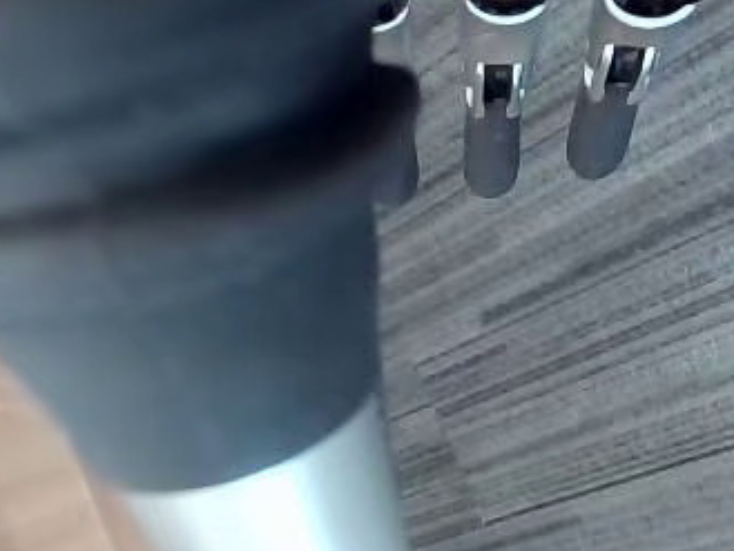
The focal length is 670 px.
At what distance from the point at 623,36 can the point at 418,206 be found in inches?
21.10

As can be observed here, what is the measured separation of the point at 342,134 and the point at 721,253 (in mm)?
568

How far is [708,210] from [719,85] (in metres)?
0.096

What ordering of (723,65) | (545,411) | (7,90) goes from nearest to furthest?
(7,90) → (723,65) → (545,411)

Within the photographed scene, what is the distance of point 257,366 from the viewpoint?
0.049m

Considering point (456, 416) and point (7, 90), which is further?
point (456, 416)

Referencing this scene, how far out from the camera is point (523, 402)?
63.4 centimetres

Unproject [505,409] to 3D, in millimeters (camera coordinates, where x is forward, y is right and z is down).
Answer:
(644, 135, 131)

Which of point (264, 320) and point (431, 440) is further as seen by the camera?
point (431, 440)

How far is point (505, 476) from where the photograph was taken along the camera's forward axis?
64.8 centimetres

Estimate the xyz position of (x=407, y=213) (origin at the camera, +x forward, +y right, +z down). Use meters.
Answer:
(0.687, 0.041, -0.062)

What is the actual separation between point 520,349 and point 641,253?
0.460 feet

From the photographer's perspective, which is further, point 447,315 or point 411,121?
point 447,315

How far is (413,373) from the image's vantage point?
69.5 cm

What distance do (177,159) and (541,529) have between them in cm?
66.7

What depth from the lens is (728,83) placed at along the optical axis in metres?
0.530

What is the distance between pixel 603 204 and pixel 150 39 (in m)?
0.588

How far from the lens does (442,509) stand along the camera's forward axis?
687 millimetres

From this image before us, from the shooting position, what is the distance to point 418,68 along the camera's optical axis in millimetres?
669

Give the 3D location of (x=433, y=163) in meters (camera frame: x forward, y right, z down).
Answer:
(0.668, 0.065, -0.107)

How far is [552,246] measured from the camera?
612mm

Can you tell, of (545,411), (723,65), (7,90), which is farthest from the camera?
(545,411)

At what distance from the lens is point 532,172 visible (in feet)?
2.022
